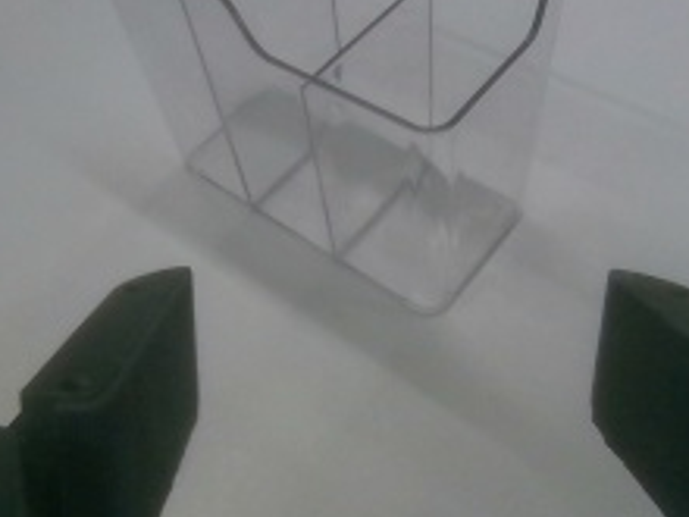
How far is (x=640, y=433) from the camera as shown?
0.089m

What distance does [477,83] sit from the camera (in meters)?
0.216

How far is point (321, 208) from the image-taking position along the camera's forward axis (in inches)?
8.79

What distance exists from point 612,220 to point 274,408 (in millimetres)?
137

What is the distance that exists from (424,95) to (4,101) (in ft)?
0.671

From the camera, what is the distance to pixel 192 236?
259 mm

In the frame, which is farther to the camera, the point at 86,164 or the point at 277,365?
the point at 86,164

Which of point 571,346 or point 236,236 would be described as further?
point 236,236

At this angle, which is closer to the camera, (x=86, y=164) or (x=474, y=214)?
(x=474, y=214)

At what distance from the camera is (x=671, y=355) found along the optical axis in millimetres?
82

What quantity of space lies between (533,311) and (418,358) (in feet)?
0.139

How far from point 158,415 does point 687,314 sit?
6.6 centimetres

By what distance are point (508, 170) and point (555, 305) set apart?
51mm

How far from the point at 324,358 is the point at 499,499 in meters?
0.070

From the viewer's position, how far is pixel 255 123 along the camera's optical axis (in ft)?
0.690

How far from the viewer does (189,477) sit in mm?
206

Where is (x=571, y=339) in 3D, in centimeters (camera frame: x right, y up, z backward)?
(7.3, -2.6, -22.1)

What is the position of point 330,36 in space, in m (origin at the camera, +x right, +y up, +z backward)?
(-0.005, 0.079, -0.244)

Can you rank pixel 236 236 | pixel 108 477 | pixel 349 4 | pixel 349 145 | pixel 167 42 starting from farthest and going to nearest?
1. pixel 236 236
2. pixel 349 4
3. pixel 167 42
4. pixel 349 145
5. pixel 108 477

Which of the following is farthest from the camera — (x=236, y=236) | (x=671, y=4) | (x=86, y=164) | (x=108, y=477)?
(x=671, y=4)

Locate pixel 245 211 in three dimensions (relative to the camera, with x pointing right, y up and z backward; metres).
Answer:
(-0.038, 0.018, -0.265)

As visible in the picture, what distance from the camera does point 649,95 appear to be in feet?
0.917

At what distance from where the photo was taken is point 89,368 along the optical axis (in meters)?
0.073
